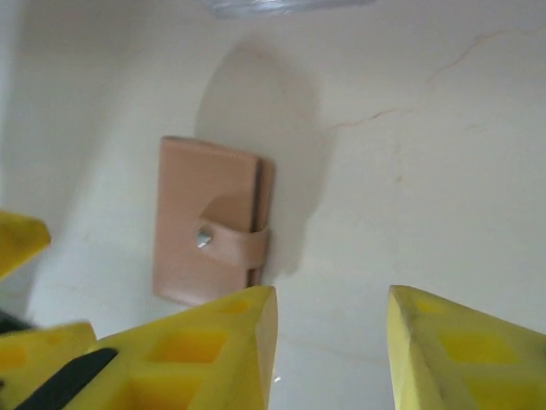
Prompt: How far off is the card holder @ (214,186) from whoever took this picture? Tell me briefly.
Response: Looks like 23.8 centimeters.

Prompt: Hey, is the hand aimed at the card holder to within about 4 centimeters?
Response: No

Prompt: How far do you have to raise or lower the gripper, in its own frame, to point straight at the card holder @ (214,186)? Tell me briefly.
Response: Go 4.9 centimeters down.

